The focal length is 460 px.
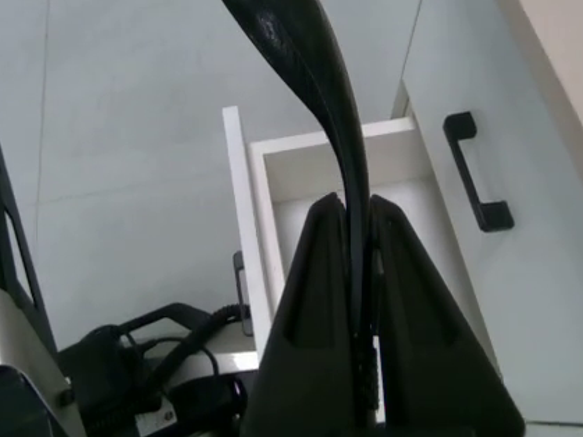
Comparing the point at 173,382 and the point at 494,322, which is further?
the point at 173,382

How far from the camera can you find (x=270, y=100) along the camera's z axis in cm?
116.7

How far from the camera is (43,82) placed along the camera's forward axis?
1307 millimetres

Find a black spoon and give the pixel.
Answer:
[297,68]

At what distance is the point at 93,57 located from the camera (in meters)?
1.317

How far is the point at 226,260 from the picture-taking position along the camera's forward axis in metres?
1.036

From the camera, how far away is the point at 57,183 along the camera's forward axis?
116.8 centimetres

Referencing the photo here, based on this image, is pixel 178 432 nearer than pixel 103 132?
Yes

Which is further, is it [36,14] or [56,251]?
[36,14]

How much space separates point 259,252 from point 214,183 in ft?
2.243

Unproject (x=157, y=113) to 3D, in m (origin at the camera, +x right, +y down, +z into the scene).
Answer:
(-0.349, -0.275, 1.211)

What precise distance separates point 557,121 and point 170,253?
94.7cm

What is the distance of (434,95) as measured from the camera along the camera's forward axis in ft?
1.388

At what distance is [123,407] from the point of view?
68.9 cm

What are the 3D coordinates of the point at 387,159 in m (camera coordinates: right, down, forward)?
(0.126, -0.077, 0.586)

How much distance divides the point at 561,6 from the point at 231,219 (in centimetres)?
89.0

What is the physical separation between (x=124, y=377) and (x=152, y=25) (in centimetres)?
103.9

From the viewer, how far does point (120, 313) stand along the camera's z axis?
3.320 feet
